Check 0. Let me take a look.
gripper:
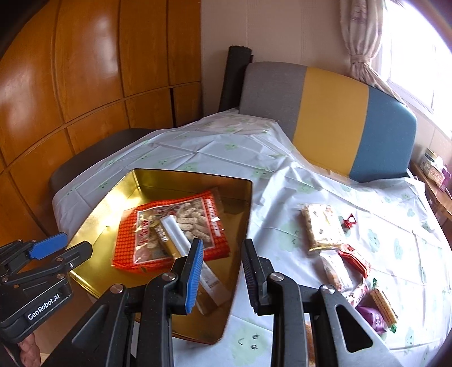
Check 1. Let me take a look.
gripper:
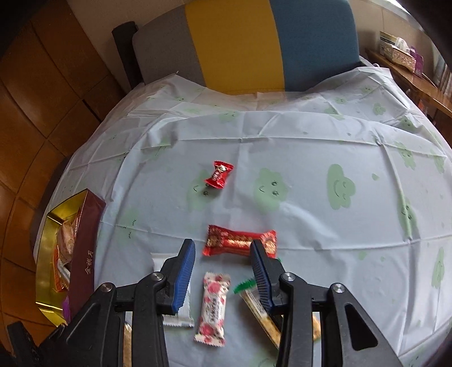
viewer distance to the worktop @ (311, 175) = 8.2 inches
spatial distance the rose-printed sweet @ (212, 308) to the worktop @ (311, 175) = 7.9 inches
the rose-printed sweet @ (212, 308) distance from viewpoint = 5.9 inches
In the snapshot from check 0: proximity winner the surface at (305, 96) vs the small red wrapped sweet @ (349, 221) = the small red wrapped sweet @ (349, 221)
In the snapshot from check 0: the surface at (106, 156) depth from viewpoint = 21.7 inches
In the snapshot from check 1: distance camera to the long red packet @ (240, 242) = 7.0 inches
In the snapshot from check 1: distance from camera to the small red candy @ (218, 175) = 9.3 inches
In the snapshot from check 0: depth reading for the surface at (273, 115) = 34.7 inches
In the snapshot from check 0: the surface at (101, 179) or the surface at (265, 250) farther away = the surface at (101, 179)
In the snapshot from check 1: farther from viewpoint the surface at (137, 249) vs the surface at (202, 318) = the surface at (137, 249)
